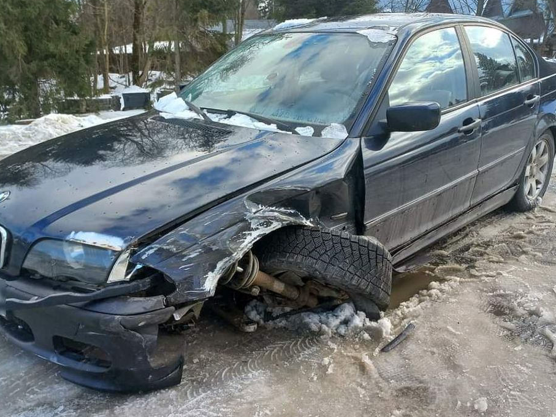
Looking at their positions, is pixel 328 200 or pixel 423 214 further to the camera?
pixel 423 214

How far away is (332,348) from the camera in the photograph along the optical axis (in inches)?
107

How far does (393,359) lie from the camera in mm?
2647

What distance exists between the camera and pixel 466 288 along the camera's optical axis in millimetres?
3434

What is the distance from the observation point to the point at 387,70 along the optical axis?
120 inches

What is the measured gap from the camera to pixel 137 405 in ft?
7.44

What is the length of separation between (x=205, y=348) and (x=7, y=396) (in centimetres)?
97

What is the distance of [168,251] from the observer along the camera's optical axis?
2.03 metres

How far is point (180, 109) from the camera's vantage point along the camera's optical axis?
347cm

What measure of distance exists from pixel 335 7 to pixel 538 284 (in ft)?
58.8

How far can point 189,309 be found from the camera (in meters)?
2.28

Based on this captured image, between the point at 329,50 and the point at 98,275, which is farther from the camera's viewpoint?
the point at 329,50

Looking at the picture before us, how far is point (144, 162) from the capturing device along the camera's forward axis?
2.53 metres

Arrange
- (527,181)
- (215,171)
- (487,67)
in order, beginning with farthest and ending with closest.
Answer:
(527,181), (487,67), (215,171)

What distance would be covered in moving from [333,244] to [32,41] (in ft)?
35.6

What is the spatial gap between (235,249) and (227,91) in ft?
5.44

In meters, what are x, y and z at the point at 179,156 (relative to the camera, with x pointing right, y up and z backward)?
(-0.50, 0.26, -2.57)

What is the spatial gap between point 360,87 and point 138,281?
1760 mm

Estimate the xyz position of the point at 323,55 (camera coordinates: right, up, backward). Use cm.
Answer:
(29, 99, -331)

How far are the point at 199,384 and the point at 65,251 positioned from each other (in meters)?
0.91

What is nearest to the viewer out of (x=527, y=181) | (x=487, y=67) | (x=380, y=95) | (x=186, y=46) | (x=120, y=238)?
(x=120, y=238)

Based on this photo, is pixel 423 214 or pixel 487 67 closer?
pixel 423 214

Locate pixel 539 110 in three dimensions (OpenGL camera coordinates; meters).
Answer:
(2.33, 0.87, -4.56)
